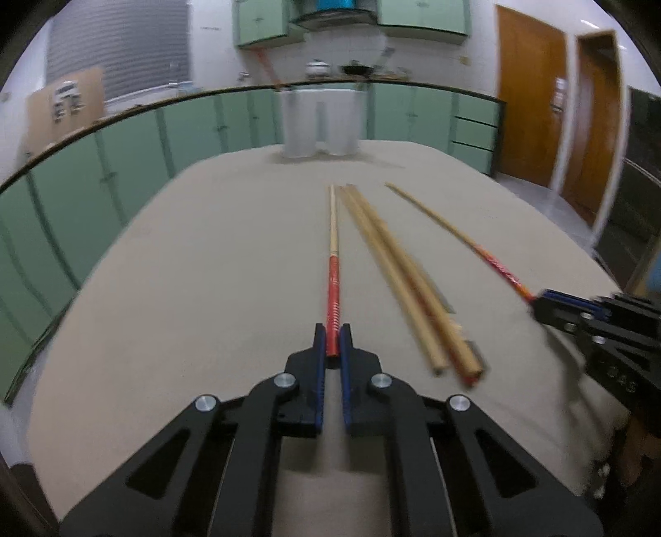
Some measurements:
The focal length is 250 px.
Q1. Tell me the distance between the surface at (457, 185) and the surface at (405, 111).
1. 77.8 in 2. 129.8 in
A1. 1. 77.8 in

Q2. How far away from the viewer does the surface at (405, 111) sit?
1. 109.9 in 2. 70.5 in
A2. 2. 70.5 in

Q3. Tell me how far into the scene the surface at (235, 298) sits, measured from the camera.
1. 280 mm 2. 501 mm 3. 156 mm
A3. 3. 156 mm

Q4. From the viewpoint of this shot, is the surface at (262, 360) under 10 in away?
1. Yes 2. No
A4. 1. Yes

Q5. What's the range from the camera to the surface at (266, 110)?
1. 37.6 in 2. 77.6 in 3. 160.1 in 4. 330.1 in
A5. 2. 77.6 in

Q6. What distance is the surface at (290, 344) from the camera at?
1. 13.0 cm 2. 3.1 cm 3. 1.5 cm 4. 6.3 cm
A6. 1. 13.0 cm

